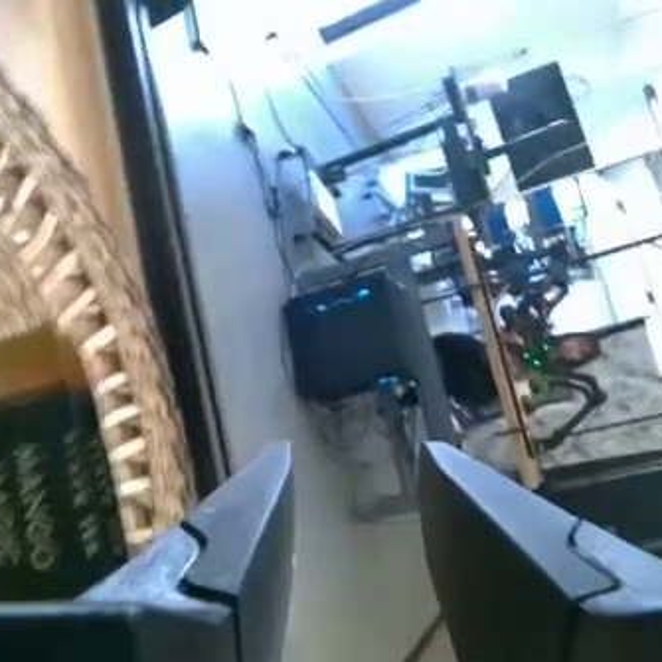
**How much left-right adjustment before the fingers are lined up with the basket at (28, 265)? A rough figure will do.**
12 centimetres to the left, approximately.

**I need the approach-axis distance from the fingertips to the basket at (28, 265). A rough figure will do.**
Something like 15 centimetres.

